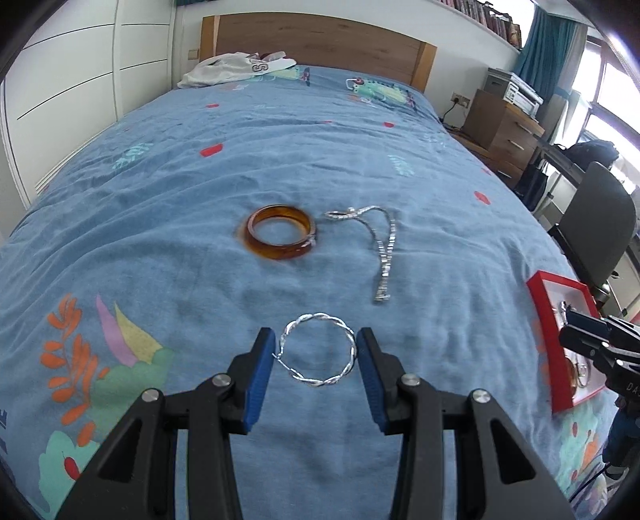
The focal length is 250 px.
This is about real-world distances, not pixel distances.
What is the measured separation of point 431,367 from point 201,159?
0.40 metres

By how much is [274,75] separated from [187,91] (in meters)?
0.43

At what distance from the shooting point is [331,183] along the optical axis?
32.0cm

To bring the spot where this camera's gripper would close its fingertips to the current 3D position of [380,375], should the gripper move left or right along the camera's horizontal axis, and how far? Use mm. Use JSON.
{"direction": "right", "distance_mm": 22}

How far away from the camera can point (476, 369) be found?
18.2 centimetres

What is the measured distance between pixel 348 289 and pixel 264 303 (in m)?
0.07

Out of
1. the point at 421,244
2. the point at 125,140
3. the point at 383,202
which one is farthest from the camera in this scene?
the point at 125,140

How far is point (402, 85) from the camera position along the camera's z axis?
106.6 centimetres

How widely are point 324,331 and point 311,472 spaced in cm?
11.2

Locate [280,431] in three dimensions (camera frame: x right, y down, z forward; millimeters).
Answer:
(-25, 112, 142)

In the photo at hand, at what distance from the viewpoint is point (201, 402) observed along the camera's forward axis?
0.06m

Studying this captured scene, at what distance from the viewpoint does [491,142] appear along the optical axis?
1.21 meters

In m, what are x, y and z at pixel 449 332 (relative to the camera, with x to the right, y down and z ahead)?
(0.126, 0.060, 0.203)

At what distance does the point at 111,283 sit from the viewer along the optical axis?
176 mm

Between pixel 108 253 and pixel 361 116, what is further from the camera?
pixel 361 116

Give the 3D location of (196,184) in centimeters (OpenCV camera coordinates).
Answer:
(-15.6, -11.0, 27.8)

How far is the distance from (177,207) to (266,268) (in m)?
0.14

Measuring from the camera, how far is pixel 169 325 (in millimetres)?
171

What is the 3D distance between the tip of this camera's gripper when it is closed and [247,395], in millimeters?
67

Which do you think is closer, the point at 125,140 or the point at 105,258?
the point at 105,258

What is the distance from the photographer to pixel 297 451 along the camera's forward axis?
13.4cm

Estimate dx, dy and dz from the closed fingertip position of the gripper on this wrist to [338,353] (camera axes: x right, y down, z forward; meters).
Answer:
(0.017, 0.031, 0.053)

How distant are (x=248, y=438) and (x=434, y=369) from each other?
0.515 ft

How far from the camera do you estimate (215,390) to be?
0.218ft

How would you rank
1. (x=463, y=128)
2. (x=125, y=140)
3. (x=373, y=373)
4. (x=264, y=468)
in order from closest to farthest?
(x=373, y=373) → (x=264, y=468) → (x=125, y=140) → (x=463, y=128)

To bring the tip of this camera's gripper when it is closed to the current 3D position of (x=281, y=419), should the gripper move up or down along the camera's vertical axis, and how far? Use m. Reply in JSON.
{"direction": "down", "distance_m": 0.070}

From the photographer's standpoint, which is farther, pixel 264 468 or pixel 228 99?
pixel 228 99
